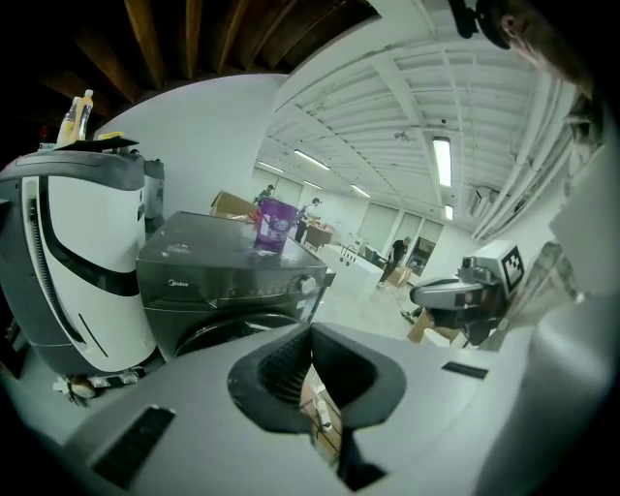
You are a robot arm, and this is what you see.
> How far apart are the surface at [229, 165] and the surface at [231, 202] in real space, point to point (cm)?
55.9 centimeters
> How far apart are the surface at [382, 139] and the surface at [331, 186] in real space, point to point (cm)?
315.7 centimeters
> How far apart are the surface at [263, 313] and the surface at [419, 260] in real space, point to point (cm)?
551.1 centimeters
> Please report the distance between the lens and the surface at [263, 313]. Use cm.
44.3 centimeters
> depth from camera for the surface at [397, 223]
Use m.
4.909 meters
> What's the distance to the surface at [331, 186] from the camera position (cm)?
519.7 centimeters
